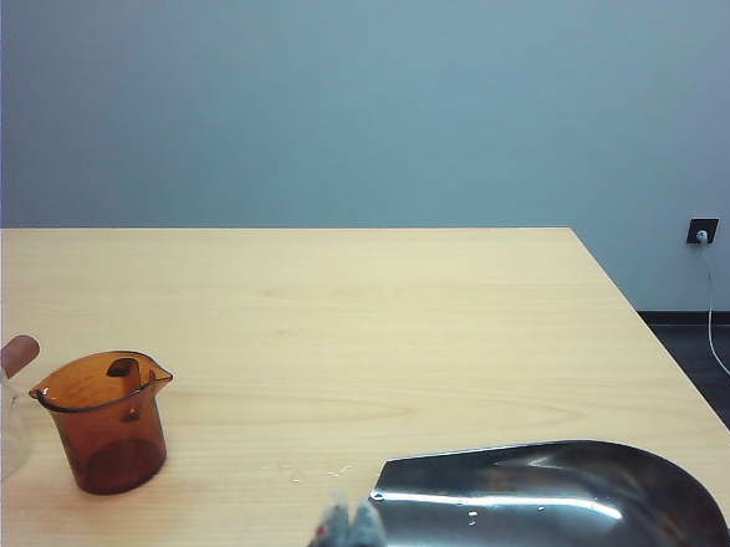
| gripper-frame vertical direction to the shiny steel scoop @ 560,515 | down |
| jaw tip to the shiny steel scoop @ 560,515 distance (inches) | 8.0 |
